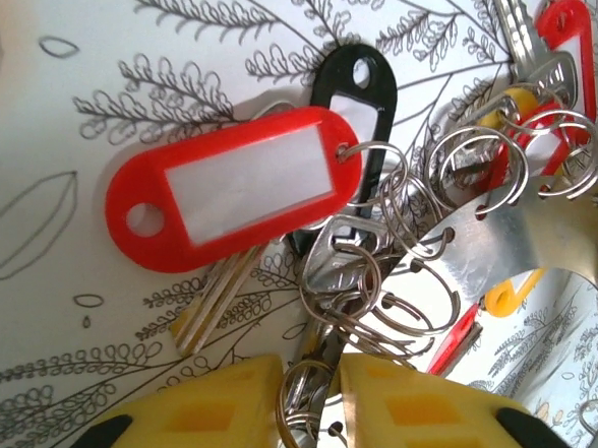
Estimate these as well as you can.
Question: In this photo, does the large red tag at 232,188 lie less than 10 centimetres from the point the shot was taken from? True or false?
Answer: True.

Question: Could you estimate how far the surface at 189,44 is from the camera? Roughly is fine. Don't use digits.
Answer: Seven centimetres.

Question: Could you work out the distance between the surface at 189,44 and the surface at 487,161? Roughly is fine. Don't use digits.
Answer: Nine centimetres.

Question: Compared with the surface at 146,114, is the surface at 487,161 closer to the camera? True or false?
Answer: False.

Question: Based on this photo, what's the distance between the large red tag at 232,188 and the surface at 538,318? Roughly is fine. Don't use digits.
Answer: Fourteen centimetres.

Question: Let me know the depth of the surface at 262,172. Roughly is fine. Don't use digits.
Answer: Eight centimetres.

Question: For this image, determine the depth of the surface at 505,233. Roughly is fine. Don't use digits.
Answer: Eleven centimetres.

